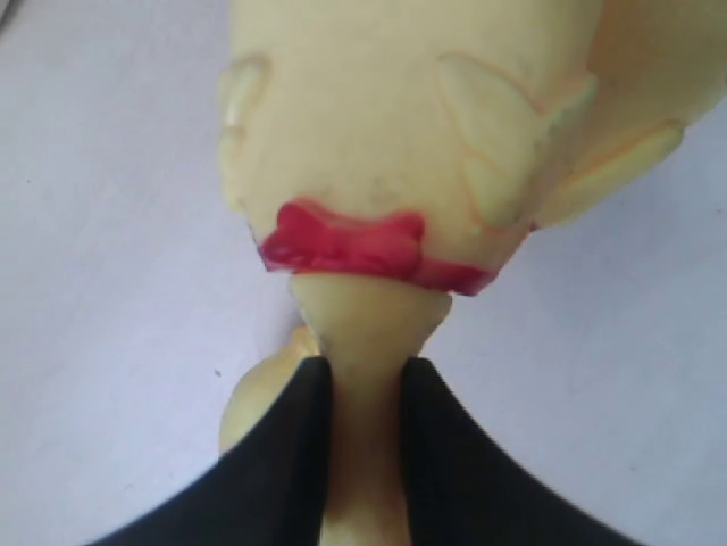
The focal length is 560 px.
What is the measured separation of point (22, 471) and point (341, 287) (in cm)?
25.4

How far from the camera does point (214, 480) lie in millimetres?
73

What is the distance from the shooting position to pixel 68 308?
0.858ft

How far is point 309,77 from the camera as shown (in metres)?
0.109

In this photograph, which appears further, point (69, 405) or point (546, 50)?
point (69, 405)

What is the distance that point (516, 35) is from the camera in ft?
0.332

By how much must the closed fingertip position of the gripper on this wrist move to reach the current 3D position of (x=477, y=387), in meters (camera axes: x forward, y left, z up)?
(0.130, -0.050, -0.030)

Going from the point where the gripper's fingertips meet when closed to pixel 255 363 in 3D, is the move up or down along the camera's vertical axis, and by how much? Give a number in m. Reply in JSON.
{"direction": "down", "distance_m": 0.021}

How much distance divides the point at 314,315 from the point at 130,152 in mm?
178

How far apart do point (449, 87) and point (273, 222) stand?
0.042 m

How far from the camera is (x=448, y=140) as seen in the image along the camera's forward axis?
10.2cm

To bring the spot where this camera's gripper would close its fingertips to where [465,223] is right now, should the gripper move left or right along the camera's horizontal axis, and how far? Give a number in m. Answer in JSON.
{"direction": "right", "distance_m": 0.017}

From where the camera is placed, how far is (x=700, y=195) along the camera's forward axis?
23.2cm

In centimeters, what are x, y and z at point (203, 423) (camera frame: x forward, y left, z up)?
(26.3, 7.4, -8.2)

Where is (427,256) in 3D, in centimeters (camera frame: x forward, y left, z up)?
(10.3, -1.2, -0.2)

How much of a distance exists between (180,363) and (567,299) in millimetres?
177

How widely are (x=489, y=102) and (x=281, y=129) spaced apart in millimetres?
40

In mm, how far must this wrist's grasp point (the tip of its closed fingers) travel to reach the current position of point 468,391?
142

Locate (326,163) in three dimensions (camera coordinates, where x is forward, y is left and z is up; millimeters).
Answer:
(107, 7, 16)

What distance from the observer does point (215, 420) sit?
26.2cm

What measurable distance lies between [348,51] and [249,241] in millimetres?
156

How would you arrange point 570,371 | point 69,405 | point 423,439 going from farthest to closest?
point 69,405 > point 570,371 > point 423,439

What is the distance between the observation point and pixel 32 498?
10.84 inches

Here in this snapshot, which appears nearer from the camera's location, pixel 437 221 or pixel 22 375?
pixel 437 221

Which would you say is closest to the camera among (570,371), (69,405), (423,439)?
(423,439)

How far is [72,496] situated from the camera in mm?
273

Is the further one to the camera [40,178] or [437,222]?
[40,178]
